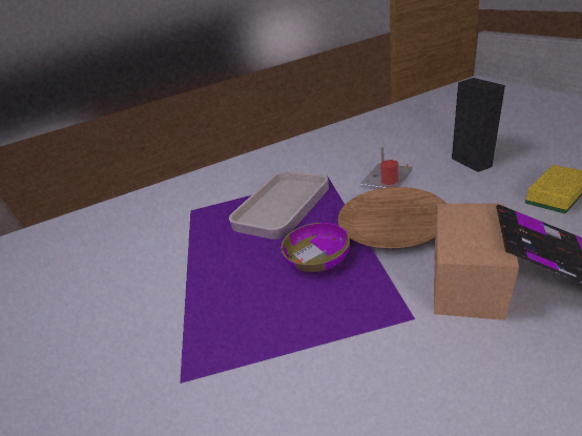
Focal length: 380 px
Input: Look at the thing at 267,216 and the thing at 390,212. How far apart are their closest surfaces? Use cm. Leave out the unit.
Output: 7
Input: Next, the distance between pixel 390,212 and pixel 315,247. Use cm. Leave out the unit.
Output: 15
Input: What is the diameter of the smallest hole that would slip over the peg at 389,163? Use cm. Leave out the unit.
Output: 3
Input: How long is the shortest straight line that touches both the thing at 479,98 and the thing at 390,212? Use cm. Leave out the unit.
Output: 13
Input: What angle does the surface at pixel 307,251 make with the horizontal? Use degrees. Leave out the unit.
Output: 0
